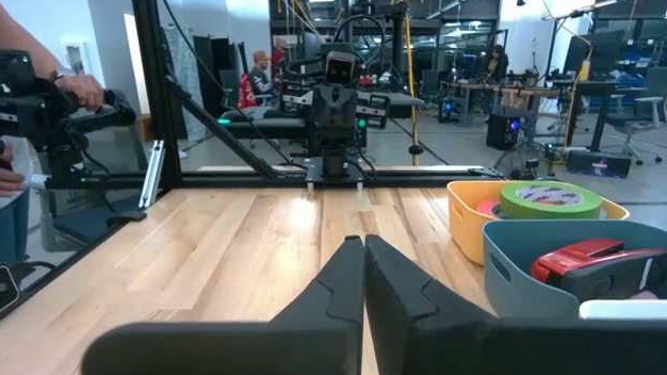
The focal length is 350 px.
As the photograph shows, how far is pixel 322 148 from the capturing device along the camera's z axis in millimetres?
754

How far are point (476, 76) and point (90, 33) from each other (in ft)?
18.02

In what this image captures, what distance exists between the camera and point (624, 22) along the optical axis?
4408mm

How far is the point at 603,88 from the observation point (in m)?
3.89

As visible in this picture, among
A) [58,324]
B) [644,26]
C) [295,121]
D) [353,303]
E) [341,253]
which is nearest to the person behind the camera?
[353,303]

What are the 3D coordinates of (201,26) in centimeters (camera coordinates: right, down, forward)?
(-197.3, -241.9, 516.2)

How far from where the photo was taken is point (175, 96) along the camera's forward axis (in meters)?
0.71

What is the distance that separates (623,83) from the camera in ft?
14.03

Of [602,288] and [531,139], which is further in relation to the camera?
[531,139]

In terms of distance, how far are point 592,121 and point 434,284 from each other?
586.5 cm

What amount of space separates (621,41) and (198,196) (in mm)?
4909

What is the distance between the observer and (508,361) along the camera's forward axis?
3.6 centimetres

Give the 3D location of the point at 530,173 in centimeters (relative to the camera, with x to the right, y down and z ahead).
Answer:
(148.4, -10.8, 260.1)

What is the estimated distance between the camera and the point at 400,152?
384.0cm

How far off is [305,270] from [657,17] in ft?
20.27

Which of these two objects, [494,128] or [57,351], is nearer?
[57,351]

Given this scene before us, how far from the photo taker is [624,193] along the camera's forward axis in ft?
10.66

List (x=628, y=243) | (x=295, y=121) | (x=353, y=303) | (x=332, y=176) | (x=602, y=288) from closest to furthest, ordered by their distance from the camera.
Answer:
(x=353, y=303) → (x=602, y=288) → (x=628, y=243) → (x=332, y=176) → (x=295, y=121)

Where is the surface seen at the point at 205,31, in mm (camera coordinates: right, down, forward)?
(-1933, -2349, 5186)

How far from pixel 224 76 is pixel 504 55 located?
4216mm

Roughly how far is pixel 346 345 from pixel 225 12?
19.282 ft

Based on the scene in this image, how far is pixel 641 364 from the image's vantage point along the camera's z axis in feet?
0.12
